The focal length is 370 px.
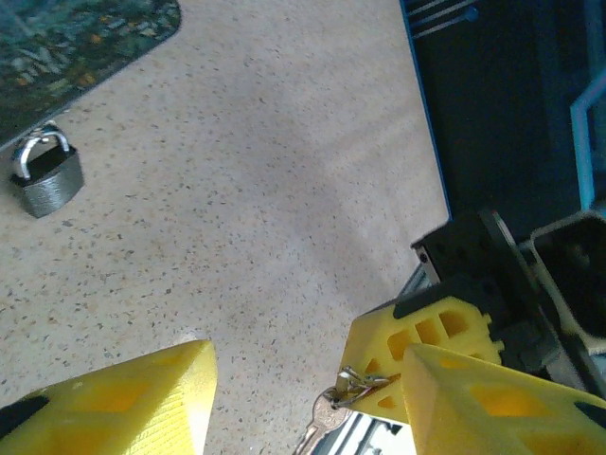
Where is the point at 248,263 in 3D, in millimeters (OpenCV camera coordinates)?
(-44, 29, 301)

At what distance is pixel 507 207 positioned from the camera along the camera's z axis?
2.150ft

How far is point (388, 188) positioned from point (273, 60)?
23.9 centimetres

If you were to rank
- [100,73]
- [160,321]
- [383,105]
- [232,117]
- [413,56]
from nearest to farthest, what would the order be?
[100,73] < [160,321] < [232,117] < [383,105] < [413,56]

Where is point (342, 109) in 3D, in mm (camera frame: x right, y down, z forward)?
(46, -136, 427)

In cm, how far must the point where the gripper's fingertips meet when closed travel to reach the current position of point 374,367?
6.3

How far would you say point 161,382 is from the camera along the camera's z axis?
0.069 m

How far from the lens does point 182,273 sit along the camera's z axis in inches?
10.00

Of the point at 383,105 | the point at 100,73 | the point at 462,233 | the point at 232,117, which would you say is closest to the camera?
the point at 100,73

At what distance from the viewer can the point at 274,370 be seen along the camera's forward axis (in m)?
0.314

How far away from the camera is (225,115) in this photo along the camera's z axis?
0.293 m

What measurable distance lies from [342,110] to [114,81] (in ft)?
0.858

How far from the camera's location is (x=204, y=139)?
0.276m

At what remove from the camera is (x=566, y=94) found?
0.545 meters

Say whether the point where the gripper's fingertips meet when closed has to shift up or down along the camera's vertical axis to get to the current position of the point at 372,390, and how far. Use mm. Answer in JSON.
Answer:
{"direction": "down", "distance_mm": 29}

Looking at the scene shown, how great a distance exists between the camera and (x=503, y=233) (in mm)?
163

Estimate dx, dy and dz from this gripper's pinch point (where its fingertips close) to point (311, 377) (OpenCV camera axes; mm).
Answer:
(6, 109, 257)

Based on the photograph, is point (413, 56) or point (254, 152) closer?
point (254, 152)

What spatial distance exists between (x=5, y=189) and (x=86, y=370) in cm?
10.5

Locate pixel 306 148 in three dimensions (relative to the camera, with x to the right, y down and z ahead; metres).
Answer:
(0.003, -0.079, 0.370)

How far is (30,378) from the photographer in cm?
18.4

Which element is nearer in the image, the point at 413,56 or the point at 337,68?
the point at 337,68

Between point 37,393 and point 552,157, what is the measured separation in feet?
2.311

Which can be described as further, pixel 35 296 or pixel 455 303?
pixel 35 296

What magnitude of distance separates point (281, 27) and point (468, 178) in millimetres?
467

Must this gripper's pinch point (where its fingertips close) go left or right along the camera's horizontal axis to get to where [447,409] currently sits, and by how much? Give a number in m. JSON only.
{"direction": "right", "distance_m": 0.025}

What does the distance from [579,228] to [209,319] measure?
228mm
